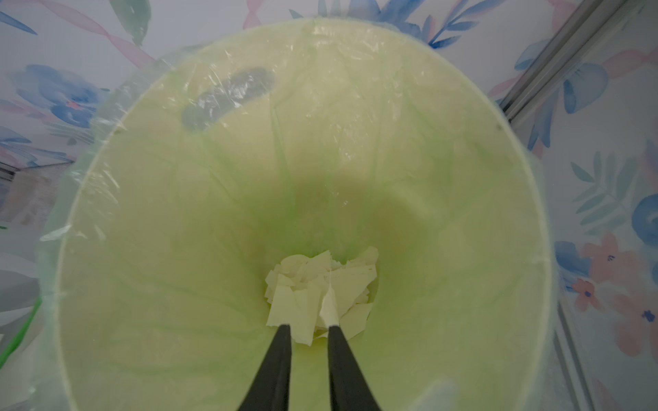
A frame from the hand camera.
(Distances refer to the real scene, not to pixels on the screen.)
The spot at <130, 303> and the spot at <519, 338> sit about 21.9 centimetres from each other.
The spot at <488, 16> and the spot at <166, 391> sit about 51.4 centimetres from each other.
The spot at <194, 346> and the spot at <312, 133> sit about 19.9 centimetres from each other.
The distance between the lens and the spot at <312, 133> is 22.7 centimetres.
